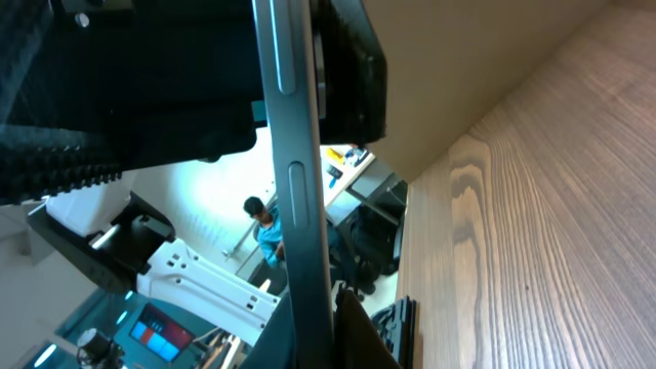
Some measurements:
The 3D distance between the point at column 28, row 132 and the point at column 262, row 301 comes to 33.8 centimetres.
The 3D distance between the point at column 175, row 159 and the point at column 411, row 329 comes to 45.9 centimetres.
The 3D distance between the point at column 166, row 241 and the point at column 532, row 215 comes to 45.2 centimetres.
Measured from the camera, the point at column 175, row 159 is 13.0 centimetres away.
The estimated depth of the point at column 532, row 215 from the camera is 41.7 centimetres.
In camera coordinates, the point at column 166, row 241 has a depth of 39.3 centimetres.
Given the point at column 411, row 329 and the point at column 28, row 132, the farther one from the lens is the point at column 411, row 329.
